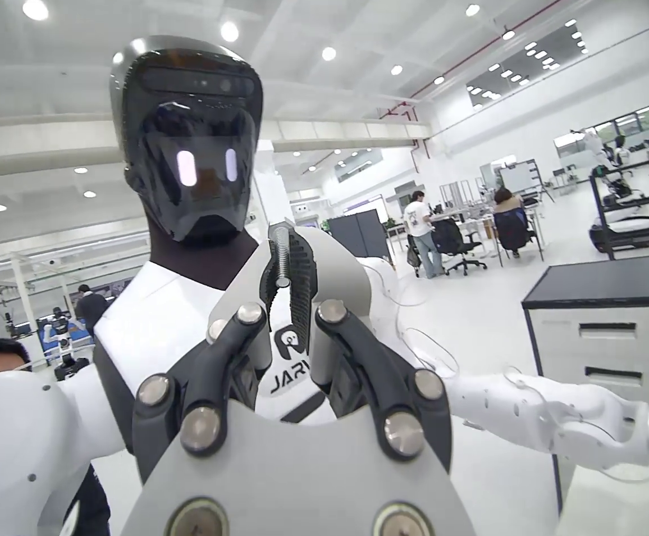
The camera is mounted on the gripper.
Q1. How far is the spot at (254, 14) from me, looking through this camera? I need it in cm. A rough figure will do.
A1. ~319 cm

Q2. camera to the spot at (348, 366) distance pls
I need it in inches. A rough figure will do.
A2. ~3 in

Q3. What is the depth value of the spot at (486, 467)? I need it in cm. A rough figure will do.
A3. ~118 cm

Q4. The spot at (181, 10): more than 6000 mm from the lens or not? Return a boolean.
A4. false

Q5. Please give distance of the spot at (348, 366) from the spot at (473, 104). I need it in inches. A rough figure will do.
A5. ~334 in

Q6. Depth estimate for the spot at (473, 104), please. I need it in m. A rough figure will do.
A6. ~6.50 m

